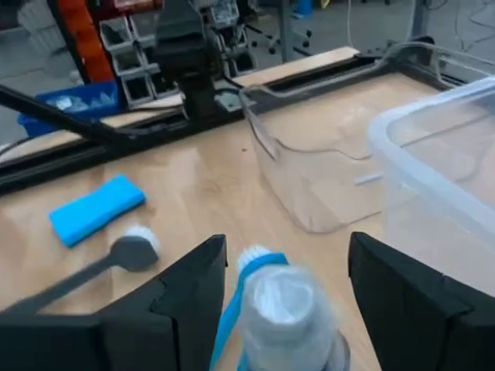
lateral delta fingertips to the blue sponge at (85, 214)

The lateral shift required before the jaws line up with the blue sponge at (85, 214) is 20.8 centimeters to the left.

how far forward along the gripper's axis is the blue sponge at (85, 214) relative to the finger tips

The along-axis distance from the fingertips to the blue sponge at (85, 214) works out to 26.4 centimeters.

